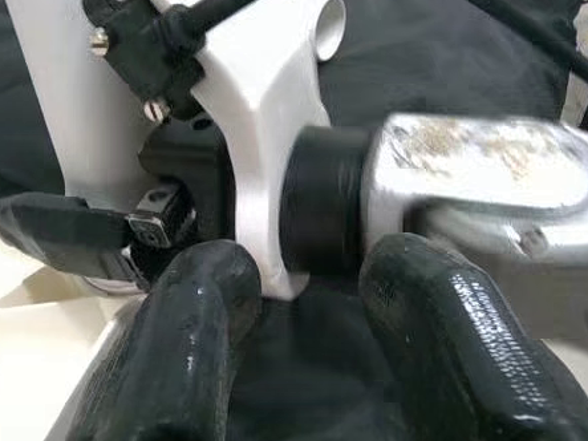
Give me the direct distance from point (202, 20) to point (71, 286).
[A] 9.9 inches [B] 2.4 inches [C] 4.9 inches
C
What's the camera's distance to point (202, 20)?
[A] 0.5 inches [B] 2.1 inches [C] 1.0 inches [D] 4.5 inches
D
Give me the depth of point (71, 286).
[A] 11.3 inches [B] 7.7 inches
B
Quick one: depth of point (282, 274)?
[A] 13.8 inches [B] 29.9 inches [C] 2.9 inches [D] 6.3 inches
D
